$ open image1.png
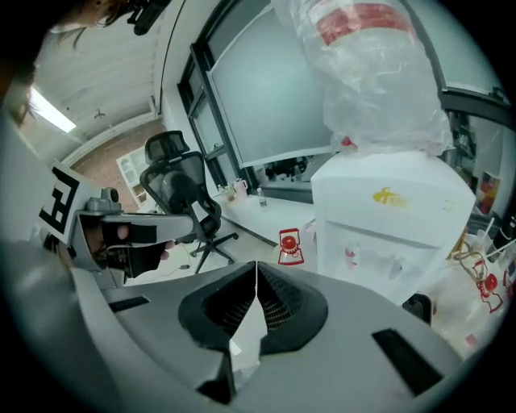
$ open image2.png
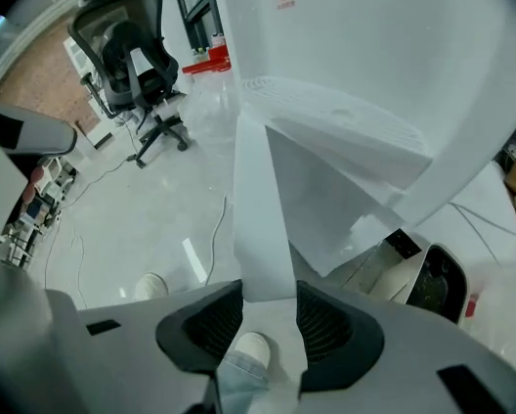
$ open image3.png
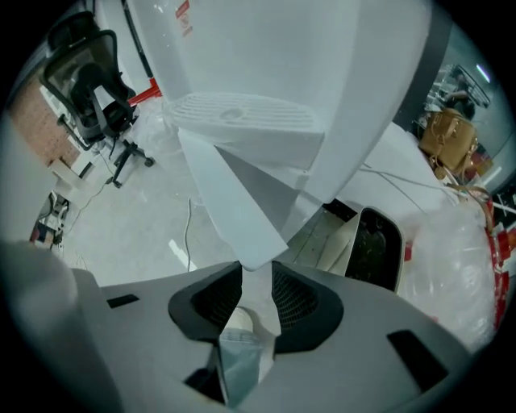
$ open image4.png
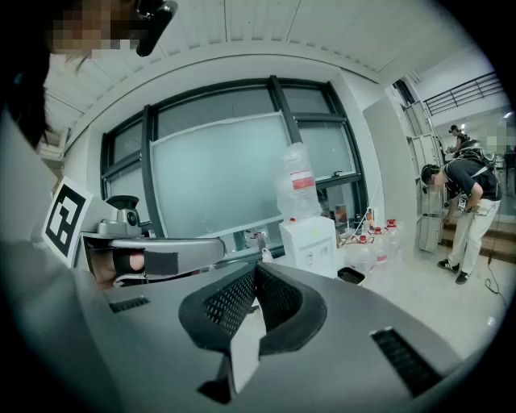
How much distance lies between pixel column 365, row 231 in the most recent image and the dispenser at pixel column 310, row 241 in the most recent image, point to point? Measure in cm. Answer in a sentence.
The direct distance between pixel column 365, row 231 in the most recent image and the dispenser at pixel column 310, row 241 in the most recent image works out to 101.7 cm.
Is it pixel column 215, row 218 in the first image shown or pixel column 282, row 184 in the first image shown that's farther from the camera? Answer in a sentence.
Of pixel column 215, row 218 in the first image shown and pixel column 282, row 184 in the first image shown, the one with the larger depth is pixel column 282, row 184 in the first image shown.
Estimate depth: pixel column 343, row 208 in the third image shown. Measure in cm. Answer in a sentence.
In camera coordinates, pixel column 343, row 208 in the third image shown has a depth of 45.1 cm.
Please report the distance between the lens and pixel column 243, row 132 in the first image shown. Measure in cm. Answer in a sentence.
The camera depth at pixel column 243, row 132 in the first image shown is 116.3 cm.
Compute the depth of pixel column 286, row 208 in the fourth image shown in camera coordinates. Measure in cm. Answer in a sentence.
In camera coordinates, pixel column 286, row 208 in the fourth image shown has a depth of 75.6 cm.
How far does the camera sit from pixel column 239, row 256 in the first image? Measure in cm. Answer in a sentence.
The depth of pixel column 239, row 256 in the first image is 120.6 cm.
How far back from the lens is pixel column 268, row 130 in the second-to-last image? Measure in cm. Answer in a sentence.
From where the picture was taken, pixel column 268, row 130 in the second-to-last image is about 6.9 cm away.
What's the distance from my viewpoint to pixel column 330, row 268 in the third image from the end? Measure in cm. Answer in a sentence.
Along the camera's viewing axis, pixel column 330, row 268 in the third image from the end is 34.6 cm out.
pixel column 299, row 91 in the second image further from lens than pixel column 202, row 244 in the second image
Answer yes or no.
No
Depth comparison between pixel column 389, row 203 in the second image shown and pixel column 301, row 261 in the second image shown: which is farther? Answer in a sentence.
When pixel column 389, row 203 in the second image shown and pixel column 301, row 261 in the second image shown are compared by camera distance, the farther is pixel column 301, row 261 in the second image shown.
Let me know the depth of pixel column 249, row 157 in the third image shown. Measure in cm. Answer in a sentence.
From the lens, pixel column 249, row 157 in the third image shown is about 10.3 cm away.
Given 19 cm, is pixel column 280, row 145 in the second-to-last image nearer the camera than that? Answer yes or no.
Yes
